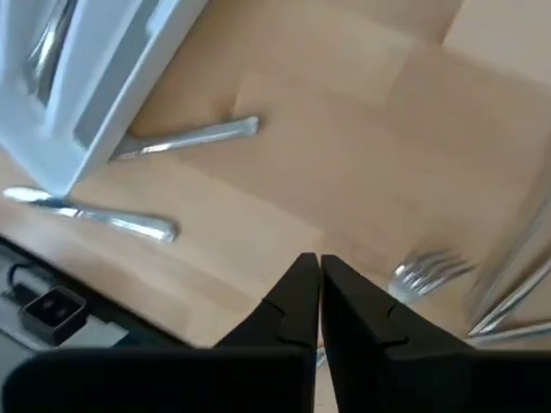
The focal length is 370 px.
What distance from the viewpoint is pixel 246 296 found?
0.333 m

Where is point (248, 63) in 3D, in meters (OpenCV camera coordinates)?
(-0.019, -0.099, 0.259)

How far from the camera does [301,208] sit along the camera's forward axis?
283mm

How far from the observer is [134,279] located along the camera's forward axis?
0.376 meters

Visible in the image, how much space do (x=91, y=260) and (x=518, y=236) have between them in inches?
15.07

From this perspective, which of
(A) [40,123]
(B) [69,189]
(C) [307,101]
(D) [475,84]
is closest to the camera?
(D) [475,84]

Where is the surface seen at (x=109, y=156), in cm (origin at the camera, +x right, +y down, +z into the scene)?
(-13.4, -4.0, 30.3)

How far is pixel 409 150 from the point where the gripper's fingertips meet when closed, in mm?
162

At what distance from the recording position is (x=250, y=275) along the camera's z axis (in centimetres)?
32.3

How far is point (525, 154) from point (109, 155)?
11.60 inches

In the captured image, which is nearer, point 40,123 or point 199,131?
point 199,131

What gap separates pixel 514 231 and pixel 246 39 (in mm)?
218

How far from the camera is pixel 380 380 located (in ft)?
0.196

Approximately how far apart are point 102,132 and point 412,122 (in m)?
0.210

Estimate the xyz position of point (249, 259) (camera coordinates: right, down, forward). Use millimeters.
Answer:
(-22, 45, 317)

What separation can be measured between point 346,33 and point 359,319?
209 mm

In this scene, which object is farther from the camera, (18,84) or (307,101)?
(18,84)

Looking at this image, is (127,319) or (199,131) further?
(127,319)

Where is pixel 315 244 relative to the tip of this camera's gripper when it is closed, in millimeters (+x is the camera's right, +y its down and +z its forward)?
(17, 11, 182)

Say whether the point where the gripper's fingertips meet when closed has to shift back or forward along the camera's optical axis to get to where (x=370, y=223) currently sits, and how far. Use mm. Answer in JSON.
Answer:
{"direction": "forward", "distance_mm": 159}

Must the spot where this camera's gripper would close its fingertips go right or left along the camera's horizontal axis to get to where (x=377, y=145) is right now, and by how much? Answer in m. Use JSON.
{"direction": "right", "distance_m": 0.054}

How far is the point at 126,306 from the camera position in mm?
397

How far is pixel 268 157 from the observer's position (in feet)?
0.914

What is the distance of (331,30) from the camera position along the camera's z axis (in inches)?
9.17

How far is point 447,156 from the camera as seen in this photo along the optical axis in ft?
0.770

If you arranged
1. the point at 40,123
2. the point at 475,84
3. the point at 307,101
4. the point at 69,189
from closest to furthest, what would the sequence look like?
the point at 475,84, the point at 307,101, the point at 69,189, the point at 40,123
